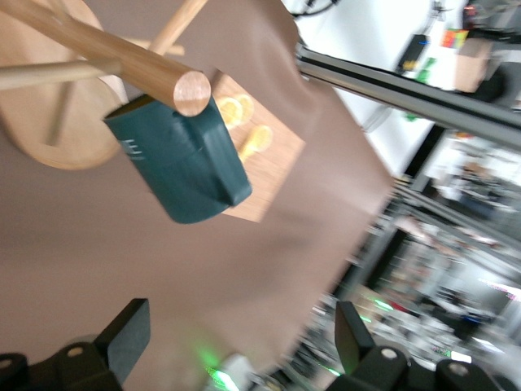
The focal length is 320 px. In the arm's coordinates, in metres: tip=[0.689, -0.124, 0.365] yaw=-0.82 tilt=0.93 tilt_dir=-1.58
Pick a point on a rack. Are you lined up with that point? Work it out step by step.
Rack: pixel (122, 61)
Spot straight below the gripper: (36, 117)
Gap right in the image ≈ 0.025 m
Gap up in the image ≈ 0.100 m
Image right, in the arm's axes = (cos(yaw), sin(yaw)) = (cos(-0.82), sin(-0.82)) = (0.682, -0.731)
Image up, in the arm's axes = (-sin(yaw), cos(yaw)) = (0.731, 0.682)
Move = gap right × image right + gap up × image up = 0.025 × (0.682, -0.731) + 0.100 × (0.731, 0.682) = (0.090, 0.050) m
Goal = tip + move = (0.689, -0.124) + (0.090, 0.050) = (0.779, -0.074) m
Length of the move = √(0.090² + 0.050²) = 0.103 m
Lined up (within 0.02 m)? 0.103 ≥ 0.02, so no
